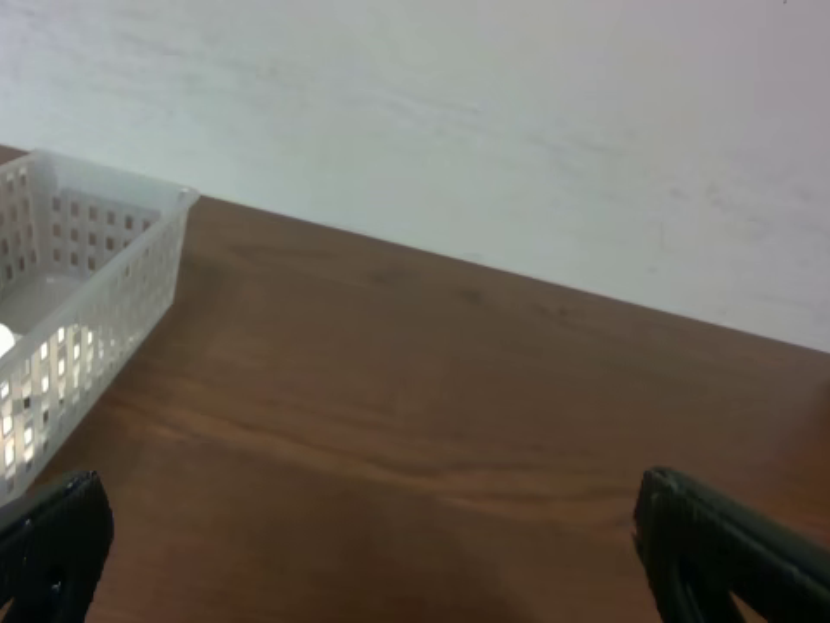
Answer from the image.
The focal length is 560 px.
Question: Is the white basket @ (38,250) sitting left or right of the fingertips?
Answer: left

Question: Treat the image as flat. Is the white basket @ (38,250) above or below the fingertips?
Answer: above

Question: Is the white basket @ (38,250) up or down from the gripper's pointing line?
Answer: down

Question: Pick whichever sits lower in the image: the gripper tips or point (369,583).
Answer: point (369,583)

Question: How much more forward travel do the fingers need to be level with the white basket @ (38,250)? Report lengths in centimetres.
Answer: 32.1

